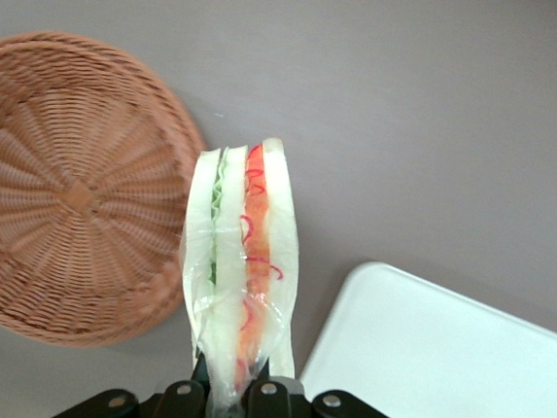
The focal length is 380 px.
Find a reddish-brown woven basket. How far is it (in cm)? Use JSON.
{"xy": [76, 148], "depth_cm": 38.0}
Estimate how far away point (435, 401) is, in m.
0.431
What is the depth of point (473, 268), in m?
0.402
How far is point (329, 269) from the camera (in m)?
0.409
